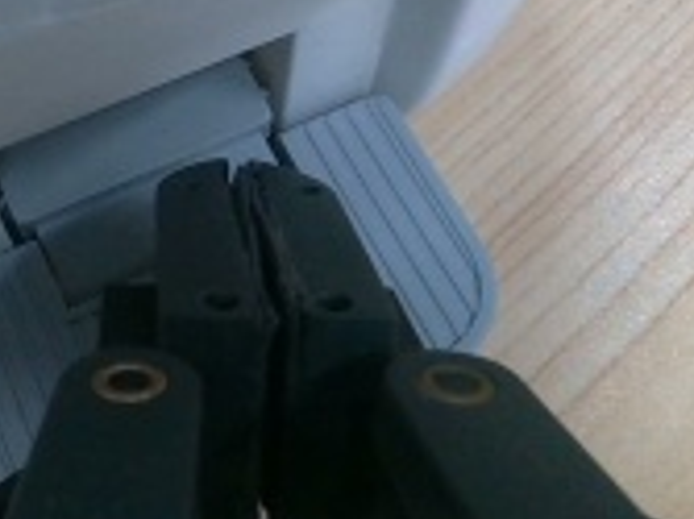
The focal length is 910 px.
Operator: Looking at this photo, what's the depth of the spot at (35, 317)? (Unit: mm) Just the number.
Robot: 93
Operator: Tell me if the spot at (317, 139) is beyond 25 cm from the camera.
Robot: No.
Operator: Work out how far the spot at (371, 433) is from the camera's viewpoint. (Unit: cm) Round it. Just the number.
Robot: 8
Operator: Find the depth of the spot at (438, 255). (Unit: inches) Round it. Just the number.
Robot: 5
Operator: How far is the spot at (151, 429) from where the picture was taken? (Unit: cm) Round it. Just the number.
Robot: 6
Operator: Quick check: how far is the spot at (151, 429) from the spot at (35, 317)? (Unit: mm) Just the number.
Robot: 35
